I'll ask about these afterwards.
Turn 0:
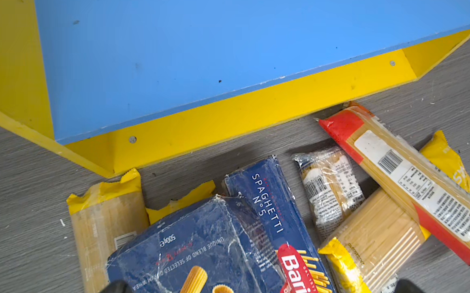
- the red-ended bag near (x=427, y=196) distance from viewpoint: 31.2 centimeters
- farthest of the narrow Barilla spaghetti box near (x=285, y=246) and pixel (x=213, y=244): the narrow Barilla spaghetti box near (x=285, y=246)
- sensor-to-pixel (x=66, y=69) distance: 26.5 centimeters
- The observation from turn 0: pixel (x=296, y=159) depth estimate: 37.5 centimeters
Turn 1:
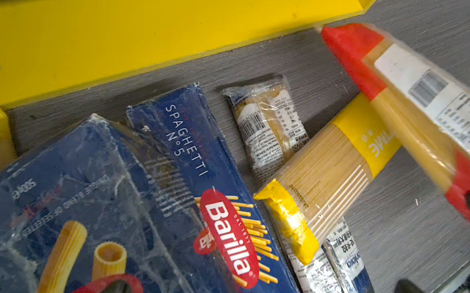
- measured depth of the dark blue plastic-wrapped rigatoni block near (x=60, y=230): 18.5 centimeters
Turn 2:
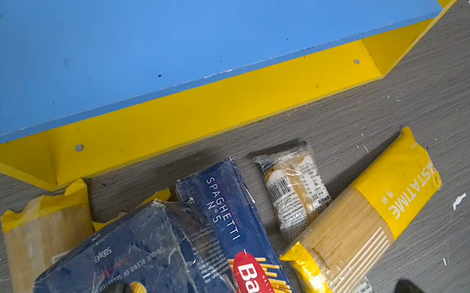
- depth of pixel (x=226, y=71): 25.8 centimeters
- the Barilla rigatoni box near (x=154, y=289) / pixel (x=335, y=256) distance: 18.6 centimeters
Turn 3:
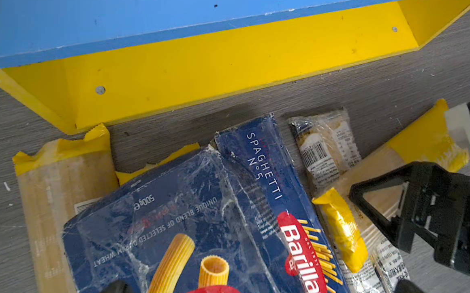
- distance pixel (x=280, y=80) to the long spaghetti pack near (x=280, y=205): 16.7 centimeters
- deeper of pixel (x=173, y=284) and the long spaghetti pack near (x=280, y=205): the long spaghetti pack near (x=280, y=205)
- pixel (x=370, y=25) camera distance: 39.8 centimeters
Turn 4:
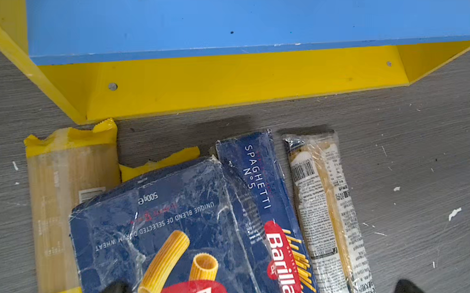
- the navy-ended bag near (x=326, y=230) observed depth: 33.4 centimeters
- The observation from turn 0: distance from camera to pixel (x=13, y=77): 21.3 centimeters
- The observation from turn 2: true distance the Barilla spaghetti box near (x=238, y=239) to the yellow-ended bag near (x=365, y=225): 15.4 centimeters
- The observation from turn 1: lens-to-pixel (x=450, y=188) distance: 24.1 centimeters
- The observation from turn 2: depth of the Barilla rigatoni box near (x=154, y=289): 22.7 centimeters
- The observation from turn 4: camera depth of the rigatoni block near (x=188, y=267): 22.6 centimeters
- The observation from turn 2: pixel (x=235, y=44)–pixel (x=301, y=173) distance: 17.5 centimeters
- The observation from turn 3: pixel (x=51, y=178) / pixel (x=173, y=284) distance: 16.4 centimeters
